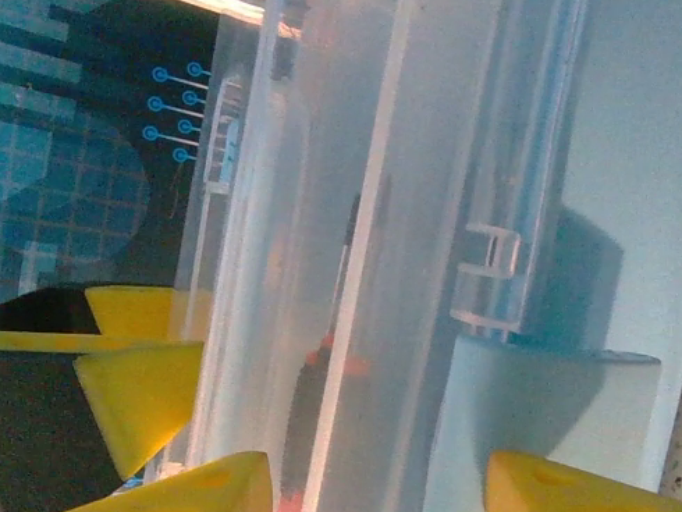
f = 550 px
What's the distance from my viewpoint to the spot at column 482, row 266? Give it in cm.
10.4 cm
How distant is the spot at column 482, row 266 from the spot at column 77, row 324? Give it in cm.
19.1 cm
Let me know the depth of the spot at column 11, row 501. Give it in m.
0.137 m
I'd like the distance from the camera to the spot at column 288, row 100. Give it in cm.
10.6 cm
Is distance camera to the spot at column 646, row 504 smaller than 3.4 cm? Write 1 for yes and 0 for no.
0
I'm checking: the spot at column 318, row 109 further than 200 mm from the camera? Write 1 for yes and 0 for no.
0
